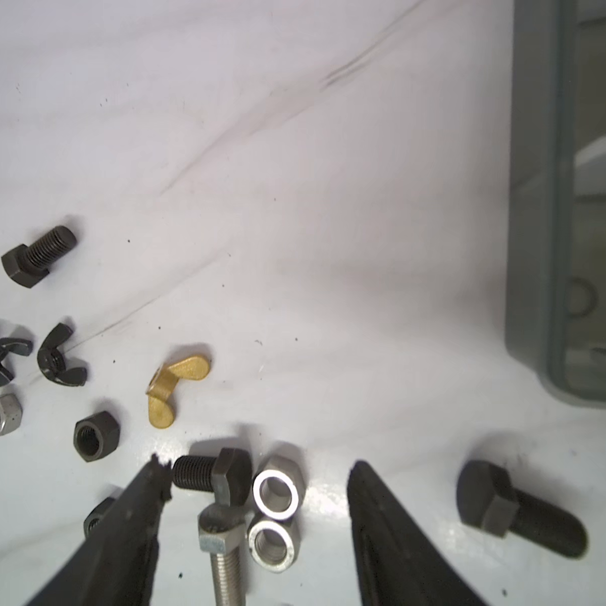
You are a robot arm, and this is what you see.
To stretch a string straight from the camera to one object, which needs the longer string, the black screw seen at <496, 508> or the black nut seen at <99, 430>? Return JSON.
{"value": "the black nut"}

Is this statement false or true: the black screw seen at <496, 508> is not to the left of the black nut seen at <99, 430>? Return JSON.
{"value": "true"}

Switching this landscape shot to portrait by rotating it 90 degrees to the right, is the black screw seen at <496, 508> below or above the brass wing nut seen at <193, 369>? Return JSON.
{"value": "below"}

If the brass wing nut seen at <193, 369> started tipping sideways toward the black nut seen at <99, 430>, which side of the brass wing nut seen at <193, 369>, left or right as the camera sees it, would need a brace? Return JSON.
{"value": "left"}

Rotate this image 180 degrees: would the brass wing nut seen at <193, 369> then appear higher than the black screw seen at <496, 508>? Return JSON.
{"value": "no"}

